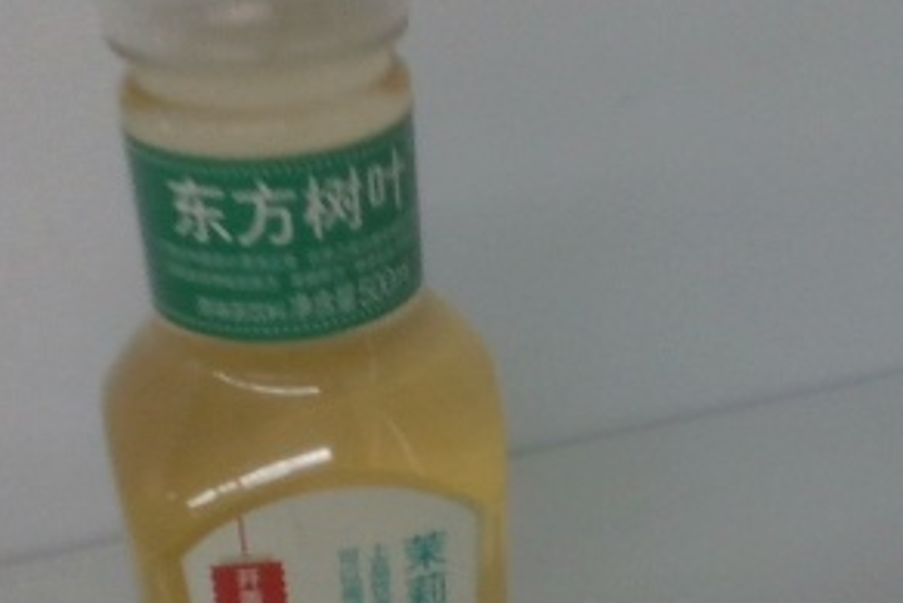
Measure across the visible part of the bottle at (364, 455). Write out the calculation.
Real span ~ 5.9 cm
Edges: (124, 504), (503, 428)
Span in pixels = sqrt((503 - 124)**2 + (504 - 428)**2) = 387 px
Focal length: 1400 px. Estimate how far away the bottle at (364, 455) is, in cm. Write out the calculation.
Depth = focal length * real span / span in pixels = 1400 * 5.9 / 387 = 21.3 cm
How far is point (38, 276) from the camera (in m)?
0.369
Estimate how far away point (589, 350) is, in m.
0.440
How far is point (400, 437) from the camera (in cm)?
20.4
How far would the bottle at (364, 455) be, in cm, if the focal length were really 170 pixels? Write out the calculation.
Depth = focal length * real span / span in pixels = 170 * 5.9 / 387 = 2.6 cm
